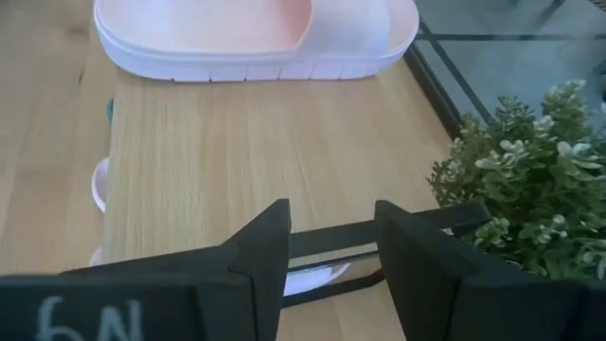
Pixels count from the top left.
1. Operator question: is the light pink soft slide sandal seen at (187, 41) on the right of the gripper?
No
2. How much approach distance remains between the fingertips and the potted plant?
~9.1 cm
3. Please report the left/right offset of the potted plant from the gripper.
Right by 13.4 cm
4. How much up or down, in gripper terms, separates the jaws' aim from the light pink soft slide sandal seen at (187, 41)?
Up by 6.5 cm
